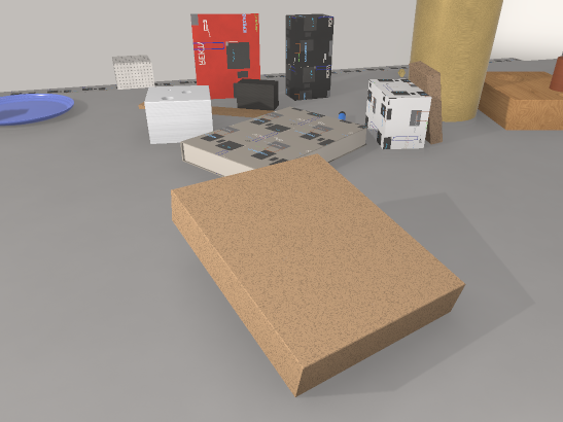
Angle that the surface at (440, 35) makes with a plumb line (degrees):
1
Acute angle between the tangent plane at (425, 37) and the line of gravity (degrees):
1
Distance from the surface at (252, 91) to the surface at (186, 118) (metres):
0.160
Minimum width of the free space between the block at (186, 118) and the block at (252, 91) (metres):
0.076
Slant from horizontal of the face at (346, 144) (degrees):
90
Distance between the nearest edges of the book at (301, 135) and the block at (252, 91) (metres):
0.059
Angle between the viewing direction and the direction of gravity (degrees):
62
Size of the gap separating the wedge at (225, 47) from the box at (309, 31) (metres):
0.043
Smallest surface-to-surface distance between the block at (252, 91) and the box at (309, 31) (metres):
0.040
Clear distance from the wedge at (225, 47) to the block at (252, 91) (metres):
0.033
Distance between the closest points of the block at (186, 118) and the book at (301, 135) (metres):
0.024
